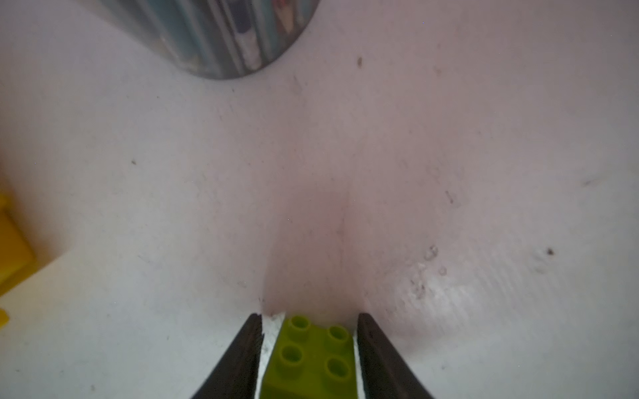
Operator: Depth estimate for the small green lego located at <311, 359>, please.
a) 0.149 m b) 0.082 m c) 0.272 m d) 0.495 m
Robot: b
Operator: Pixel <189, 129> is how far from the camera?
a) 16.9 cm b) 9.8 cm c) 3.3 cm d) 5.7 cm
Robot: b
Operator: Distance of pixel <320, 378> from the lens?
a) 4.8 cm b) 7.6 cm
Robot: b
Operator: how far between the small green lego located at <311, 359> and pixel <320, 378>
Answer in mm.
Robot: 7 mm
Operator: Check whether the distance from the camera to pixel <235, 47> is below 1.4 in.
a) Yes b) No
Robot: b
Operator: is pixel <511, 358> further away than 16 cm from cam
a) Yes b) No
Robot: b
